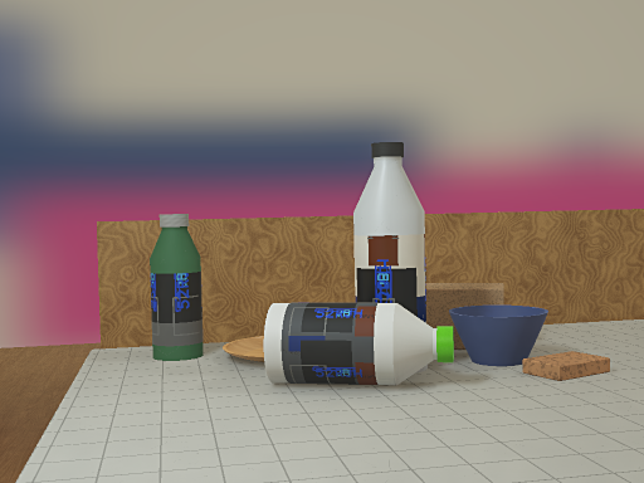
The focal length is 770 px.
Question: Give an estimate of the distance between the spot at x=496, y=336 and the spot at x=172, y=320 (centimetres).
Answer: 32 cm

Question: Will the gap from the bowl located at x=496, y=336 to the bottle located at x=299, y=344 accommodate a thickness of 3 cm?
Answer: yes

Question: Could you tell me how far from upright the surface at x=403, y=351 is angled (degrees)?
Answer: 2 deg

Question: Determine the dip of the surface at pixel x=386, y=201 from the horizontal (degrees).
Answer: 64 deg

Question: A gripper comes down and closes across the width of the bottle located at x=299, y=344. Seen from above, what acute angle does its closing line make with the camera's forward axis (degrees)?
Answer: 11 deg

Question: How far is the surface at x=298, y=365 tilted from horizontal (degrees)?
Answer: 67 deg

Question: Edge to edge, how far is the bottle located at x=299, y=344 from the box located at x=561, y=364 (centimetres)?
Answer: 7 cm

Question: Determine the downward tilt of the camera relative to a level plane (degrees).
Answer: 2 deg

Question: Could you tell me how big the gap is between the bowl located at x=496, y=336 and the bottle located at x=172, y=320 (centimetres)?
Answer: 25 cm

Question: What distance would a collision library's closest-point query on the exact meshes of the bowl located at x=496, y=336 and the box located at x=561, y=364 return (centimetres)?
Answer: 2 cm

